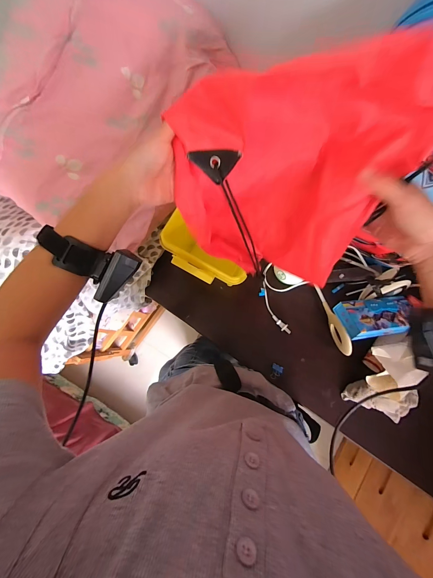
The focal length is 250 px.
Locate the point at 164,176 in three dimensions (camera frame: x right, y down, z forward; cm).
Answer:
(-6.4, -13.9, 31.0)

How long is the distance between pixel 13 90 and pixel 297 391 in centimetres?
82.8

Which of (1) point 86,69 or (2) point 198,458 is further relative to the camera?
(1) point 86,69

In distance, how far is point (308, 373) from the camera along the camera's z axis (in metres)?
0.617

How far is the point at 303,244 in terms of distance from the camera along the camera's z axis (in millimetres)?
348

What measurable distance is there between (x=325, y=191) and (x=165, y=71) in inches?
15.39

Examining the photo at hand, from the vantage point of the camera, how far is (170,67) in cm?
46.4

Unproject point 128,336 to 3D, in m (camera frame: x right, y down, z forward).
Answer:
(-0.412, 0.222, 1.178)

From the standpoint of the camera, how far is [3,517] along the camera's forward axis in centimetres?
15.4

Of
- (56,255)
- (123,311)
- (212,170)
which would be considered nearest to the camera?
(56,255)

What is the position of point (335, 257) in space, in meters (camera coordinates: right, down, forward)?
(0.157, -0.041, 0.330)

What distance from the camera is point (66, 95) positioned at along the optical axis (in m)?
0.427

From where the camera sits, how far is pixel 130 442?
23.7 cm

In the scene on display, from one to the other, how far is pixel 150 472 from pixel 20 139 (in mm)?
543

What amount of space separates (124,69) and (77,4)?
0.409ft

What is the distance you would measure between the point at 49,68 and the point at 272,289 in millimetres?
615

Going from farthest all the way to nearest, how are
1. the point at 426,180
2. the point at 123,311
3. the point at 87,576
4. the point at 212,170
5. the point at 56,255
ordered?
the point at 123,311, the point at 426,180, the point at 212,170, the point at 56,255, the point at 87,576

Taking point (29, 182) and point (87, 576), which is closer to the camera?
point (87, 576)

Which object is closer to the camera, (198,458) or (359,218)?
(198,458)

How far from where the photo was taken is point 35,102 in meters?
0.429

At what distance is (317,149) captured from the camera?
0.313 meters

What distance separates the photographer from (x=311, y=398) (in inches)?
23.77

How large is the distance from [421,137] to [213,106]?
0.216 meters
